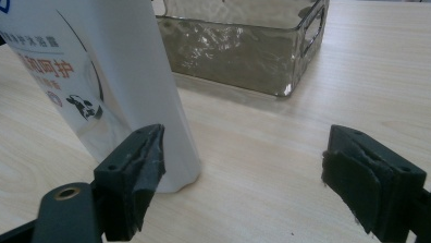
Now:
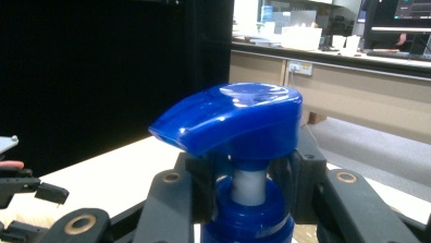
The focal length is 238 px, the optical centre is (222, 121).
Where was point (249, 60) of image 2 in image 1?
out of view
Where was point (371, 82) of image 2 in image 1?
out of view
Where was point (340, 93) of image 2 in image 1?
out of view
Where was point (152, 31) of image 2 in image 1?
out of view
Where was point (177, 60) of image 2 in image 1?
out of view
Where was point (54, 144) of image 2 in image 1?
out of view
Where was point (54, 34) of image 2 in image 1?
out of view
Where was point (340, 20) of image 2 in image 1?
out of view
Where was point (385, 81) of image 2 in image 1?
out of view
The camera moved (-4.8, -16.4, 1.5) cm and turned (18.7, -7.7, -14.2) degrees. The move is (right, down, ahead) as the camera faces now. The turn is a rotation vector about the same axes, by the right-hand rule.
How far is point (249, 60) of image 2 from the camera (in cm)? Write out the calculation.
Same point in image 1: out of view, so can't triangulate
Estimated depth ~ 192.1 cm
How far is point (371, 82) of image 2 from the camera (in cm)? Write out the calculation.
Same point in image 1: out of view, so can't triangulate
Estimated depth ~ 142.5 cm
